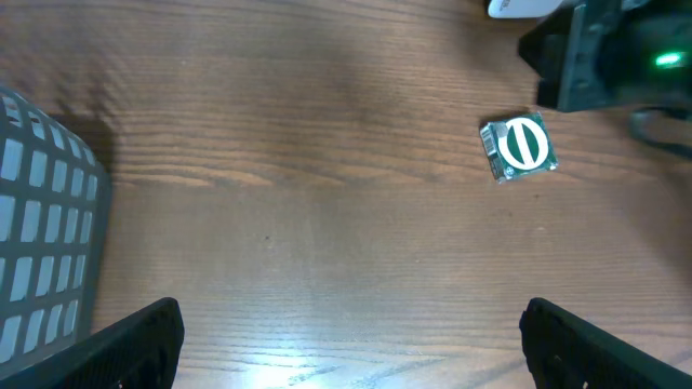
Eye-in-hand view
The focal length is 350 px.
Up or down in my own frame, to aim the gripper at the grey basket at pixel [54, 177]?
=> down
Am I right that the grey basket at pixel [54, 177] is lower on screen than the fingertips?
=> No
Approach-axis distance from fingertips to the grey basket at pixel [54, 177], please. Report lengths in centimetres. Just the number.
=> 15.7
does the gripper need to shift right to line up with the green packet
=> Yes
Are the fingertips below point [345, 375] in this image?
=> No
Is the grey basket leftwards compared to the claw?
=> Yes
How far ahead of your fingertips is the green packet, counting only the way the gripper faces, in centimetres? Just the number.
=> 29.9
